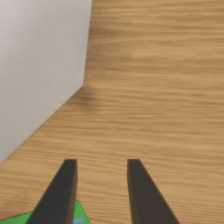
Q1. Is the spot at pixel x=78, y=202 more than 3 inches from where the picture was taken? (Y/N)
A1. Y

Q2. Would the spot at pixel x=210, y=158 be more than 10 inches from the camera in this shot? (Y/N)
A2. N

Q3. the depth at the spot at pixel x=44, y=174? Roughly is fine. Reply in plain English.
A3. 6 inches, roughly.

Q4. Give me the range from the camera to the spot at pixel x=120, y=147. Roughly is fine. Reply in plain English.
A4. Maybe 6 inches.

